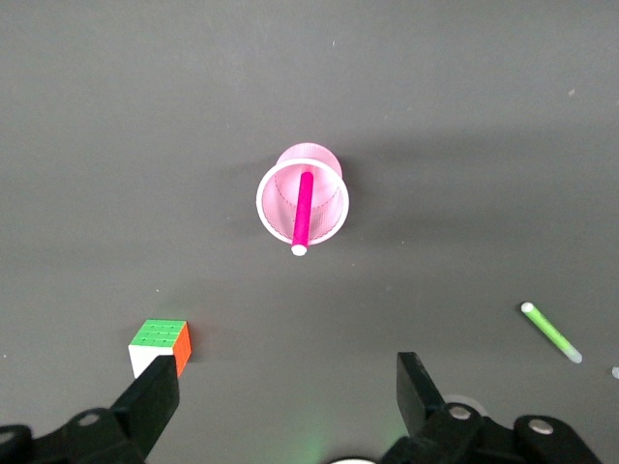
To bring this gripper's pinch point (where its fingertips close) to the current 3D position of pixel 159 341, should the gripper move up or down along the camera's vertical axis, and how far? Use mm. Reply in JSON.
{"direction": "down", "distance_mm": 82}

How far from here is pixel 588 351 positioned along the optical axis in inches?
21.46

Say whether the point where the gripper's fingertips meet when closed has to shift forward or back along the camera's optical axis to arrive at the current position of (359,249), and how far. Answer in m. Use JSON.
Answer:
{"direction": "forward", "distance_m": 0.330}

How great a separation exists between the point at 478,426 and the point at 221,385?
0.57 meters

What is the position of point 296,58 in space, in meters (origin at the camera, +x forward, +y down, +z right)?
(0.404, -0.192, -0.017)

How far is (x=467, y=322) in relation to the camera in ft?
1.75

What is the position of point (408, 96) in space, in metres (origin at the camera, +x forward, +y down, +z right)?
(0.414, -0.155, 0.107)

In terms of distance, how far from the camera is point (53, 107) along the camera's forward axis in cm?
43.4

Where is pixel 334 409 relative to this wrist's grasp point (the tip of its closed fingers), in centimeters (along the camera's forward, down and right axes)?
(45.0, 22.3, 4.6)

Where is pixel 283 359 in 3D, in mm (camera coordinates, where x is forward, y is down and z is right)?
(575, 189, -44)

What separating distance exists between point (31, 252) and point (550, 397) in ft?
2.63

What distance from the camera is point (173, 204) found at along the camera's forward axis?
478mm

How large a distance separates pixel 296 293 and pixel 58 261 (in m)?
0.34

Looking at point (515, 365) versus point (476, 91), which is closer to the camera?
point (476, 91)

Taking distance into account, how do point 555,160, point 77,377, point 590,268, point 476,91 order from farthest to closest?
1. point 77,377
2. point 590,268
3. point 555,160
4. point 476,91

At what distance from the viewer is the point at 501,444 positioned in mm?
99

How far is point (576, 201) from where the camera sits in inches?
17.92

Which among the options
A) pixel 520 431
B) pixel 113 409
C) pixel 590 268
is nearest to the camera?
pixel 520 431

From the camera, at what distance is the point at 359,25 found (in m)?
0.39

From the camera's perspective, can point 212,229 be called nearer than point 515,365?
Yes

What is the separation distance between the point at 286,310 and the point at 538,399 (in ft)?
1.39

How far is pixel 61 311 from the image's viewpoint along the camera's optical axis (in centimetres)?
55.5

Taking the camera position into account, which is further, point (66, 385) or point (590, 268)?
point (66, 385)

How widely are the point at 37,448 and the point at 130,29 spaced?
0.43m

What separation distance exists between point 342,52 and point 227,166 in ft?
0.61

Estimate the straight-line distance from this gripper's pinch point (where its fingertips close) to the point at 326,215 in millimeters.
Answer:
274

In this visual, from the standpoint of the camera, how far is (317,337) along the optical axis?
556 mm
